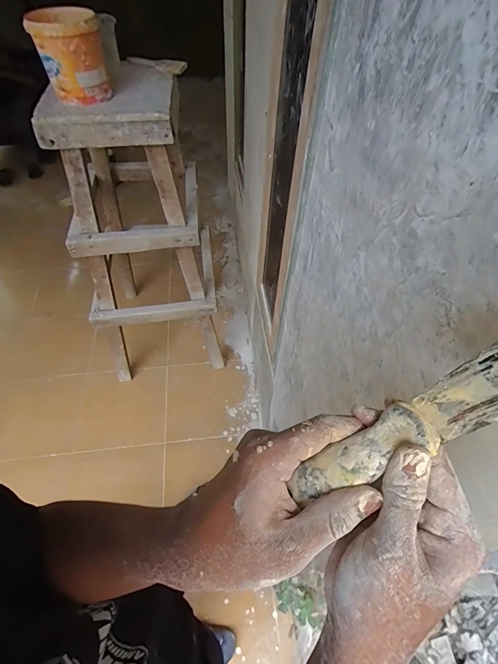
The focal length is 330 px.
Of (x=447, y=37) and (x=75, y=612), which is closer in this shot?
(x=447, y=37)

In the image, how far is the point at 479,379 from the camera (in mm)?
179

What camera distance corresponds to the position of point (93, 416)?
1.420m

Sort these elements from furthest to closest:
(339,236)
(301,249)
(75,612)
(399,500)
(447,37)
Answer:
(301,249)
(339,236)
(75,612)
(447,37)
(399,500)

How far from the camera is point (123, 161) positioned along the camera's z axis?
119.0 centimetres

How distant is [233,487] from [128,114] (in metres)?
0.939

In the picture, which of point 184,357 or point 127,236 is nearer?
point 127,236

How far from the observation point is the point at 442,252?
0.263 metres

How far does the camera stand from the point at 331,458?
192mm

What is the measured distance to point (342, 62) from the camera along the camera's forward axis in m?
0.415

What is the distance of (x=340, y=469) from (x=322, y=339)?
0.417 meters

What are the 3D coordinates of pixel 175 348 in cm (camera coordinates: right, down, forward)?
(-38.5, 8.5, 172.9)

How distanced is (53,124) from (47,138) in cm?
3.5

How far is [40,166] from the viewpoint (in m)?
1.964

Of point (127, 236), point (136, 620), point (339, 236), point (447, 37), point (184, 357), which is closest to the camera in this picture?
point (447, 37)

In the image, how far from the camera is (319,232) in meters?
0.546

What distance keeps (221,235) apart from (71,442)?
148.5 cm

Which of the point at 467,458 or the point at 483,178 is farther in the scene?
the point at 467,458

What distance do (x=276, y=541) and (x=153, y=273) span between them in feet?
6.603

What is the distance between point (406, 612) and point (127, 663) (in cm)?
27.5

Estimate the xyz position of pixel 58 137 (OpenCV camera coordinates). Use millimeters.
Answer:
(-459, -470, 798)

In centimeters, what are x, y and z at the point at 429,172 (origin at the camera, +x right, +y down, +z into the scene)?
(14.8, -13.1, 27.1)

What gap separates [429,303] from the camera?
0.285 m
